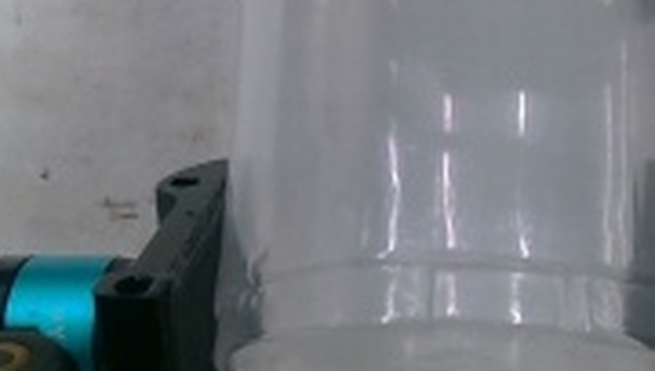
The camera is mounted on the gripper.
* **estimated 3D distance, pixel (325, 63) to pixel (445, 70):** 1.2cm.
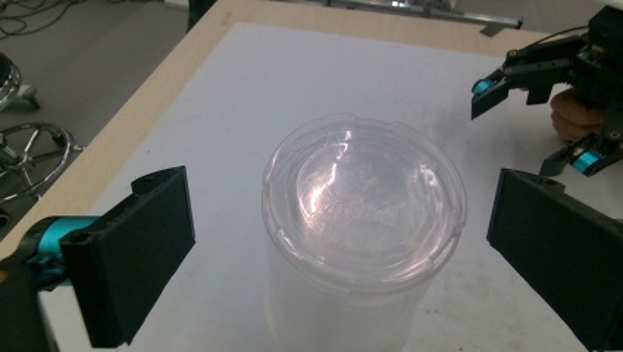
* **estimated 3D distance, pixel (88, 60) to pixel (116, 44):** 15.8cm.
